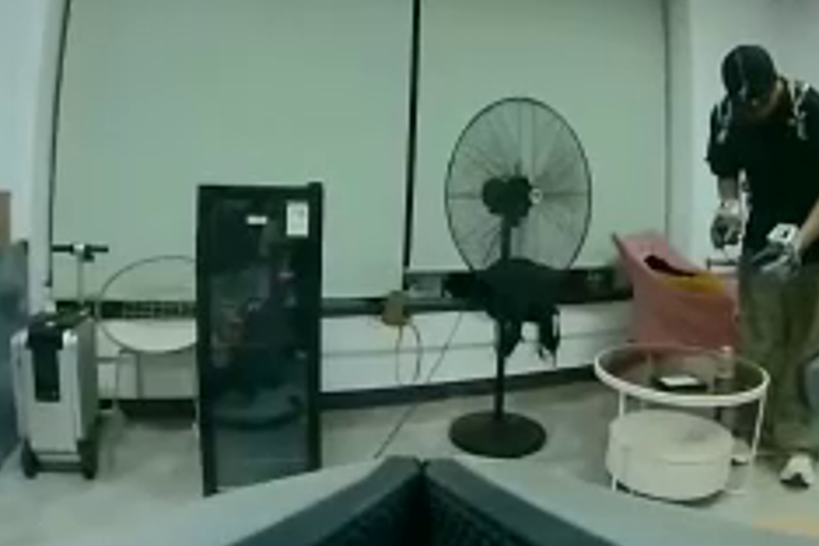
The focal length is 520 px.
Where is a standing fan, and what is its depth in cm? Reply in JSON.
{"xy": [516, 201], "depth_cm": 223.9}
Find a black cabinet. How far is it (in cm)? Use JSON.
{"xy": [260, 330], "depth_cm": 160.7}
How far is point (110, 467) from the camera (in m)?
1.704
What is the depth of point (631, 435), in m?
1.788
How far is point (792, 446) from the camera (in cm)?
175.0
